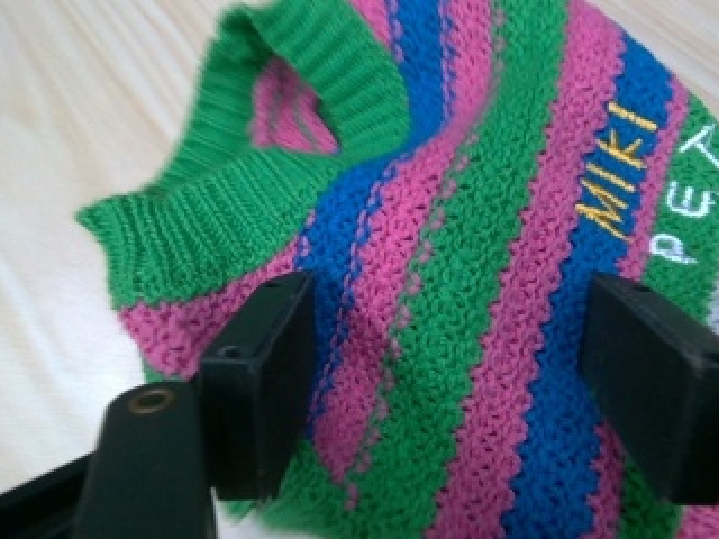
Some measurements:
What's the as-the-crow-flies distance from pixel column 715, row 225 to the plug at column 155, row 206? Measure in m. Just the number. Not visible
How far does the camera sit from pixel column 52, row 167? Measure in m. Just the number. 0.166
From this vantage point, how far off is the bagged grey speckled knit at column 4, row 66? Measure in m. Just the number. Not in the image
